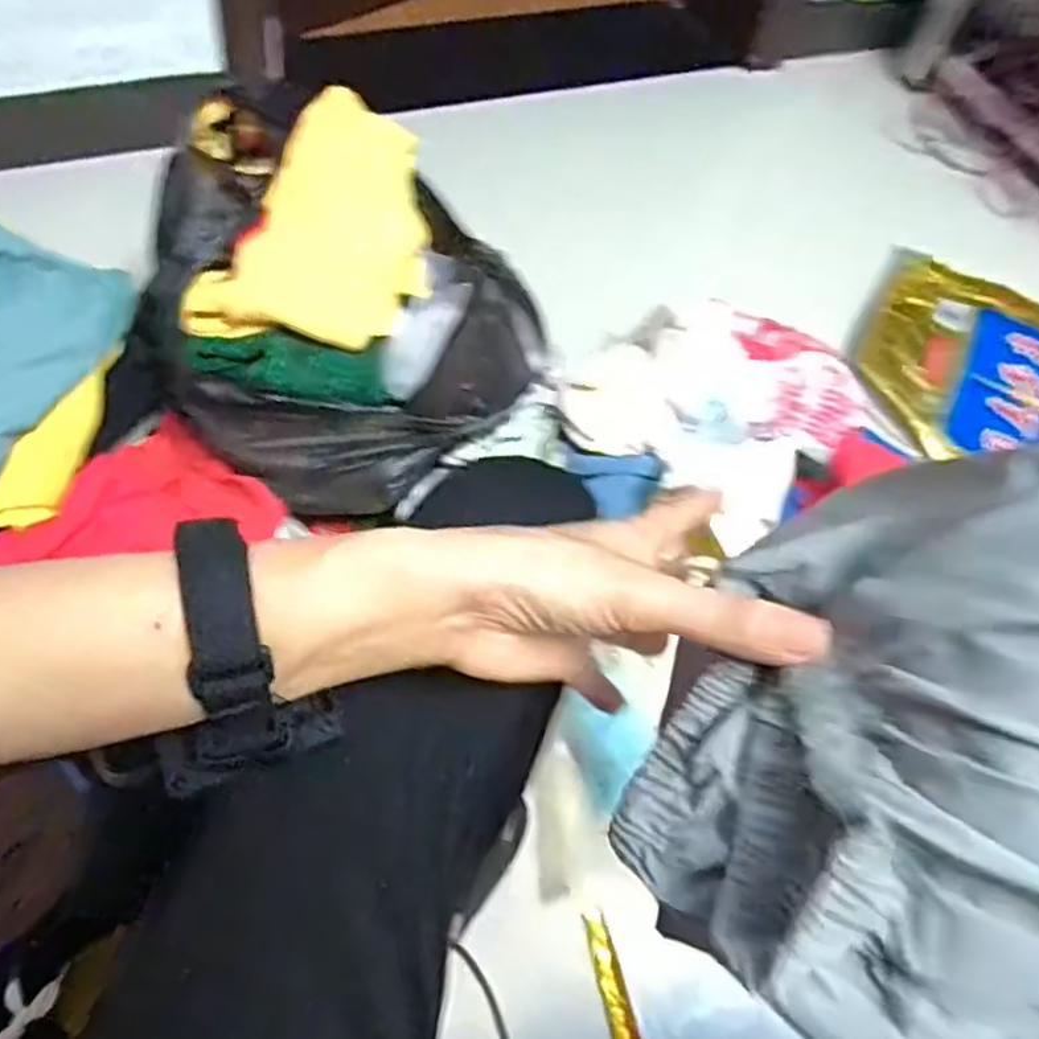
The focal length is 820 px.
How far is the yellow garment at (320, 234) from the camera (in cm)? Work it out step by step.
Opposite edges: (336, 86), (336, 347)
Real size ≈ 22.7 cm
Apparent size = 347 − 86 = 261 px
Distance = focal length × real size ÷ apparent size = 820 × 22.7 ÷ 261 = 71.3 cm
